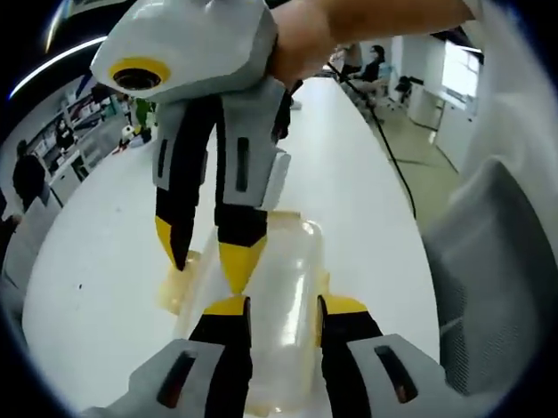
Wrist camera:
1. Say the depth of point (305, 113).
23.1 inches.
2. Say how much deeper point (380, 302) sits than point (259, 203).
3.3 inches.
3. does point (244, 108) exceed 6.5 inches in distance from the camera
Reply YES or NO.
NO.
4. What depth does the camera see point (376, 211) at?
10.7 inches.
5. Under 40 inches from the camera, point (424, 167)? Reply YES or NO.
NO.
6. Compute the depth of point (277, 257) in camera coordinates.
9.0 inches.
